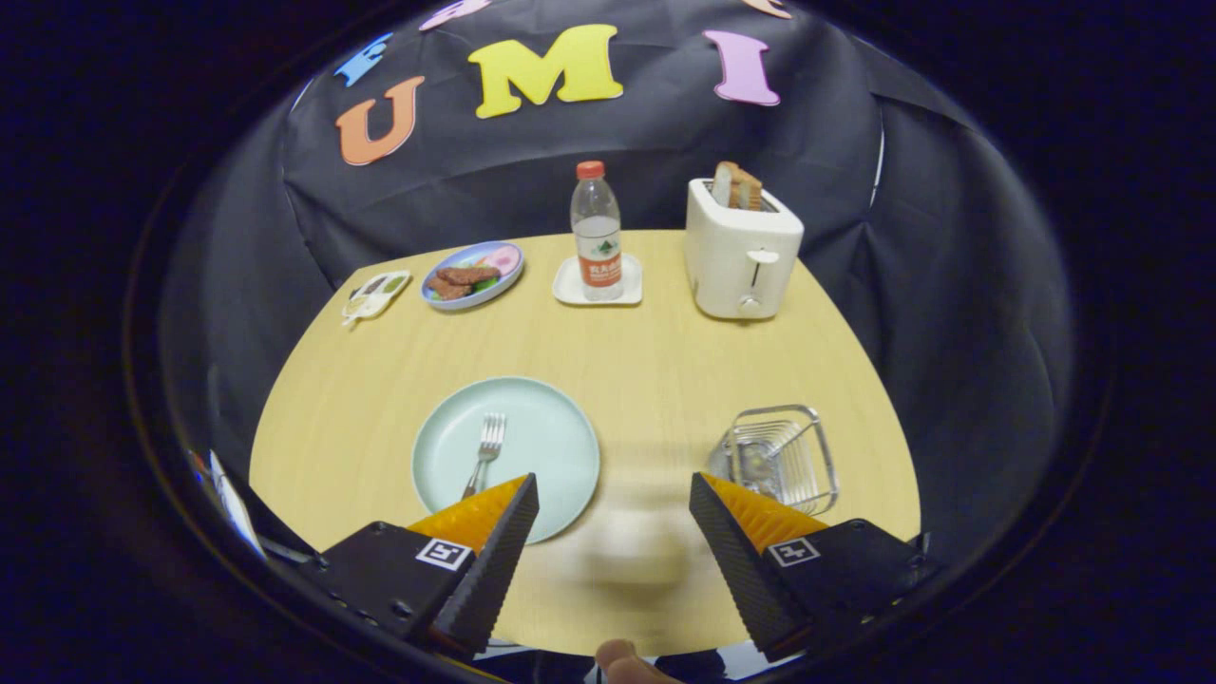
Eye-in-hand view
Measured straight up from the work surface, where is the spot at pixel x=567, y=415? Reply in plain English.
It's 0.6 inches up.
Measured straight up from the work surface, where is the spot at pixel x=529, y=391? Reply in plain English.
It's 0.7 inches up.
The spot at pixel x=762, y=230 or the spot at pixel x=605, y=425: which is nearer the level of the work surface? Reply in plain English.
It's the spot at pixel x=605, y=425.
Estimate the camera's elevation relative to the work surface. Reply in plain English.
The camera is at 11.6 inches.
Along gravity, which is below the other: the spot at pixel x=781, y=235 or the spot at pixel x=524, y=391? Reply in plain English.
It's the spot at pixel x=524, y=391.
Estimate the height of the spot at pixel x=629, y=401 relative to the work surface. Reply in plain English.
Its height is 0.0 inches.
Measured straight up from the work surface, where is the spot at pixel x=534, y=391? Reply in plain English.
Its height is 0.7 inches.
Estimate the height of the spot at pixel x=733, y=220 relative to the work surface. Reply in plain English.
Its height is 6.7 inches.
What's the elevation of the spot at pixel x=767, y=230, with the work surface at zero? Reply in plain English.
It's 6.5 inches up.
